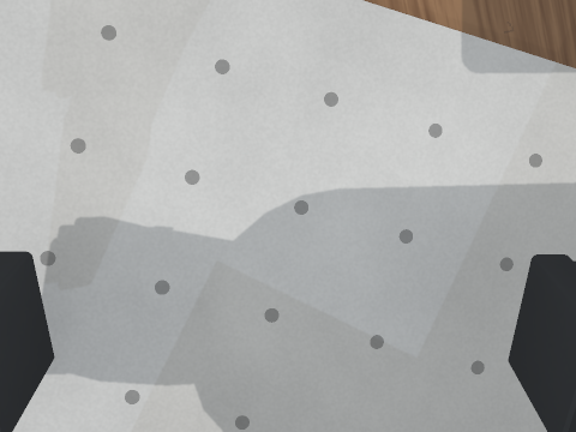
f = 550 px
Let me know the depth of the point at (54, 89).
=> 110mm.
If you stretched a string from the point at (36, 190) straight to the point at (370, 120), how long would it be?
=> 71mm.
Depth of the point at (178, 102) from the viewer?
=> 113mm.
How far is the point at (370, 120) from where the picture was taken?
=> 118mm.
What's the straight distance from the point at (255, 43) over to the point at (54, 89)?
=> 42mm.
